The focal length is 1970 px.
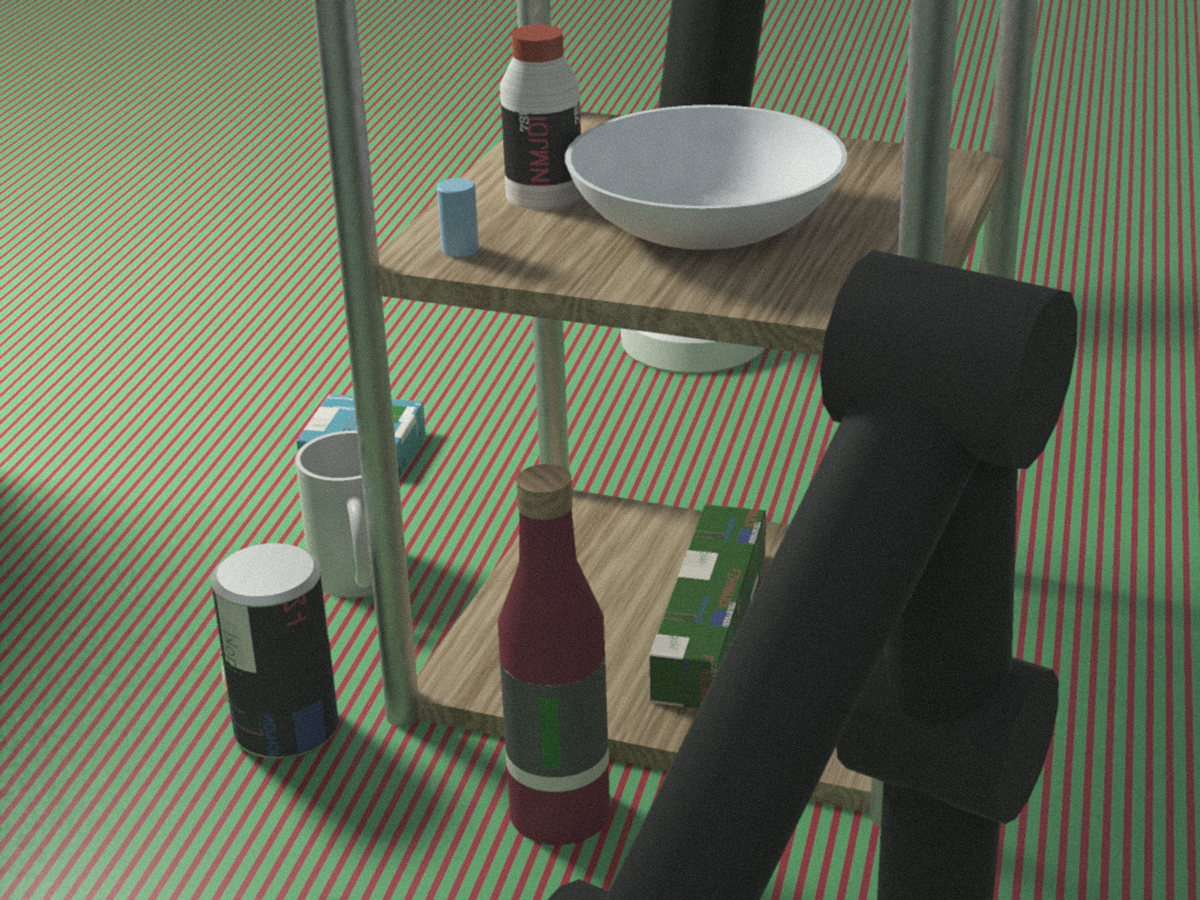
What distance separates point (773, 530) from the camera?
1413mm

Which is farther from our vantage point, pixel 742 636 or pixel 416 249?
pixel 416 249

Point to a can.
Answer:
[275,650]

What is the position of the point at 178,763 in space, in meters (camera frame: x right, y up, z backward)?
(-0.262, -0.195, -1.225)

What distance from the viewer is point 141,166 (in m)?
2.114

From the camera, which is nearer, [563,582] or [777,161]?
[563,582]

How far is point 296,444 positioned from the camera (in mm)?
1574

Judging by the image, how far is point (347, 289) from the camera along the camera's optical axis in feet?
3.618

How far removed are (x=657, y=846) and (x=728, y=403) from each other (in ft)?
2.772

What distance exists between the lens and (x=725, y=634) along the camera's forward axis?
1.237 m

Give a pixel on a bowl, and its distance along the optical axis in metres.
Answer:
(706, 173), 1.187 metres

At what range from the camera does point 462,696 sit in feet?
4.106

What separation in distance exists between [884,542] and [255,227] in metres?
1.290

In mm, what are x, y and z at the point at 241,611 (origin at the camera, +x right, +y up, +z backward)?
(-213, -96, -1168)

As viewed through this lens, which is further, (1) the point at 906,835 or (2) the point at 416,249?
(2) the point at 416,249

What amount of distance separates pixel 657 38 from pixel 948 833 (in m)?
1.672

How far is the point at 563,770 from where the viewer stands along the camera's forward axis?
112.2cm

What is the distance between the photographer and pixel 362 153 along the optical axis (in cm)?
106.4

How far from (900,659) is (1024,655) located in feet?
1.453
